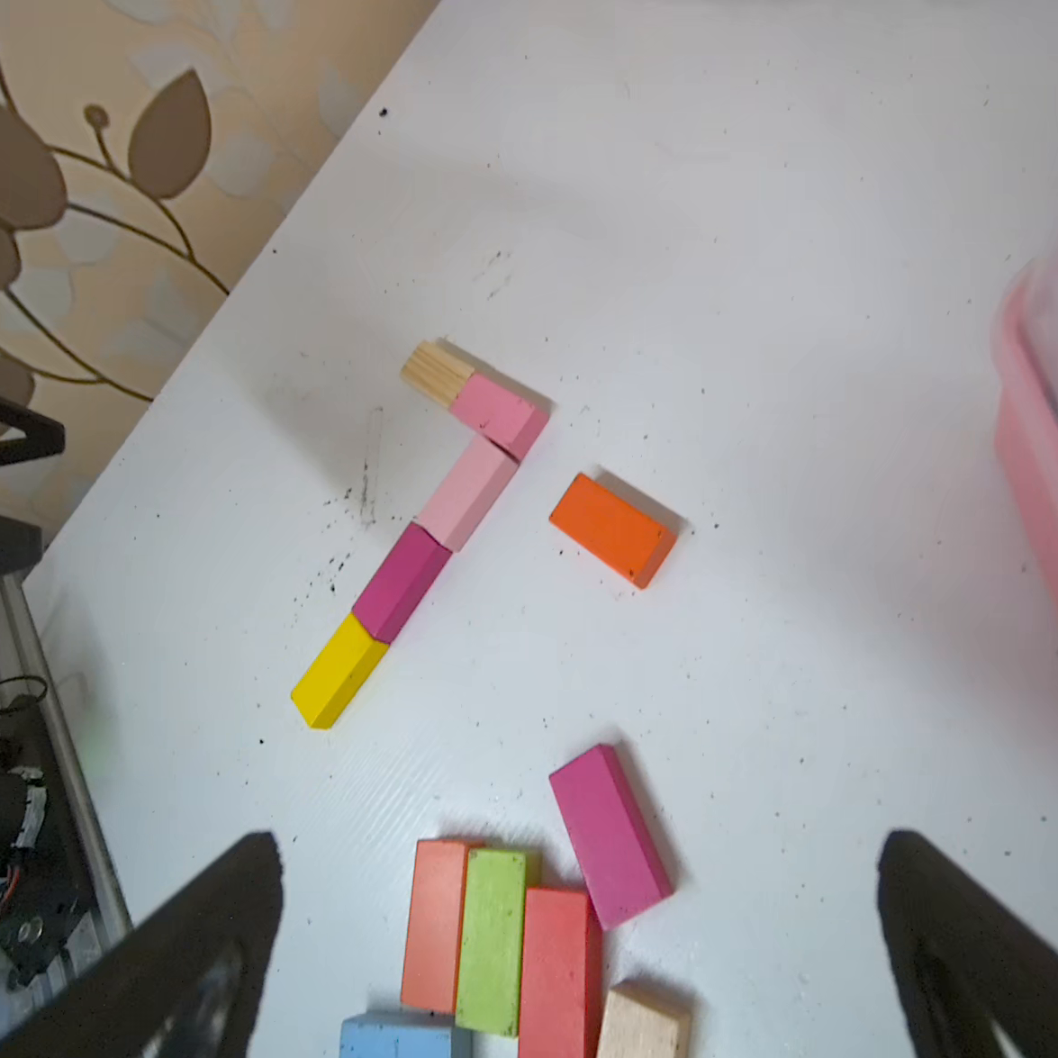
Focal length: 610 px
For the pink block at (626,878), the width is 31 millimetres.
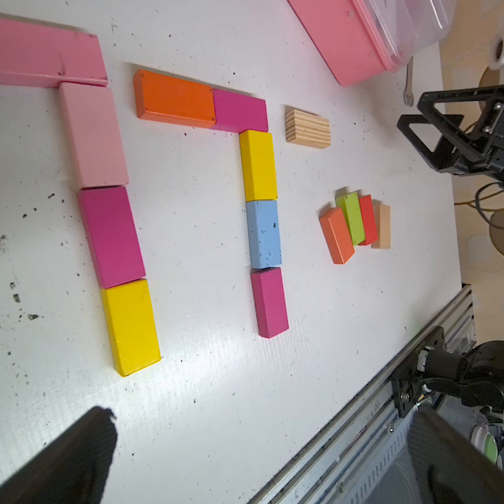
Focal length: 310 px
For the orange bar block at (172,99), the width is 33 millimetres.
